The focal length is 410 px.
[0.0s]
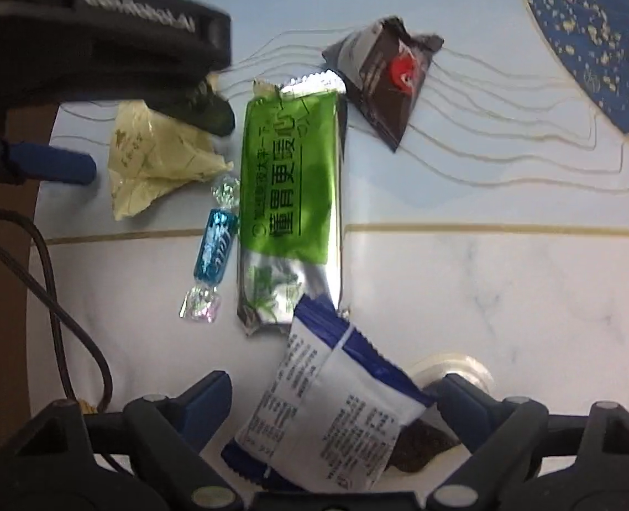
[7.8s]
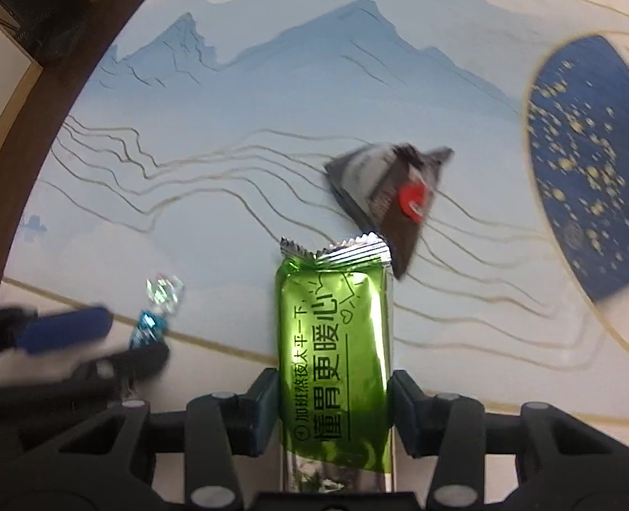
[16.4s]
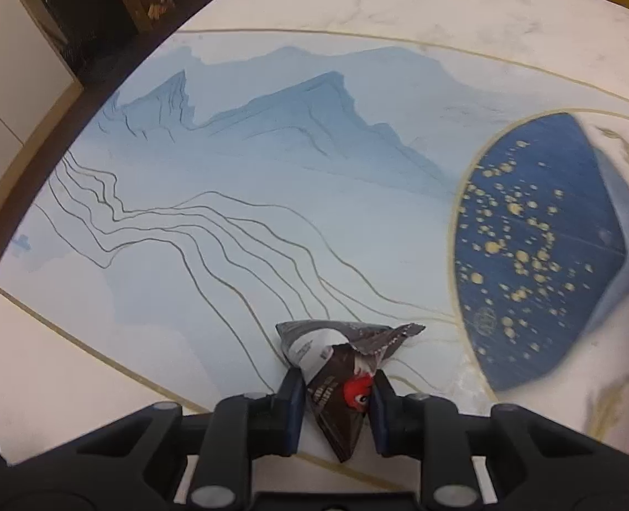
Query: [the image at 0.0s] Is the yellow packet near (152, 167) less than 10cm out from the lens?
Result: no
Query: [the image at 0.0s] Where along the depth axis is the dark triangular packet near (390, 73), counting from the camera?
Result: 16.0cm
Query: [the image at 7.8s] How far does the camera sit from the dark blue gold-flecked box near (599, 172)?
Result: 17.9cm
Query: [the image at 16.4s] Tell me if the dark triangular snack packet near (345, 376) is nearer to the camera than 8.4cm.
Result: no
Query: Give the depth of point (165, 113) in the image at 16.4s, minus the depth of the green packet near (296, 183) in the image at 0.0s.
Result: 12.2cm
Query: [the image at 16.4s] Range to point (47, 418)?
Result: 19.8cm
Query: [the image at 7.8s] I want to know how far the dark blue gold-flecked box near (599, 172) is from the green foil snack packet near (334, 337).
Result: 16.7cm
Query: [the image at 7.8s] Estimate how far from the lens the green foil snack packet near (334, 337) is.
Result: 14.3cm
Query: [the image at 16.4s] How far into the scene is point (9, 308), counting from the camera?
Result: 24.1cm
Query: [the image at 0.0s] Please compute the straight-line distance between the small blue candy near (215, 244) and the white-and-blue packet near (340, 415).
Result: 9.5cm
